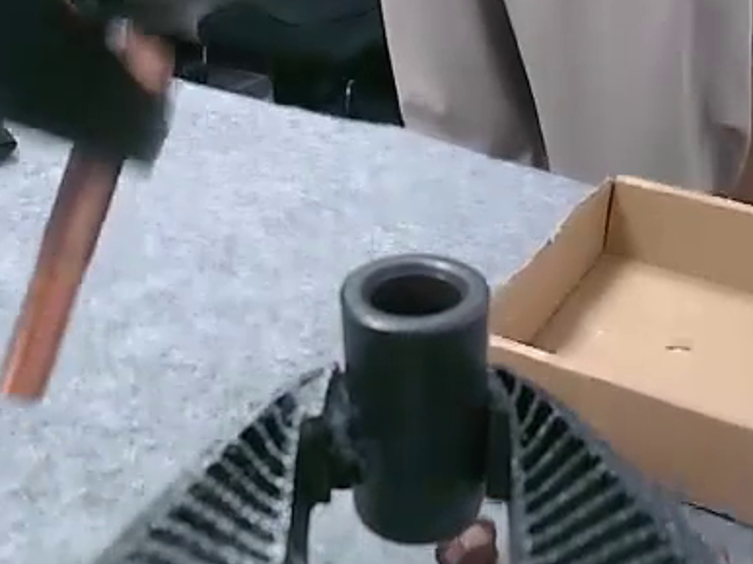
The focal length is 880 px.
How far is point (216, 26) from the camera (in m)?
1.898
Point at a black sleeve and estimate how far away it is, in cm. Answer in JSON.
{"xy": [419, 389], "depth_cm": 11.4}
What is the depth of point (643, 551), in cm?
9.6
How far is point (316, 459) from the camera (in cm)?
11.6
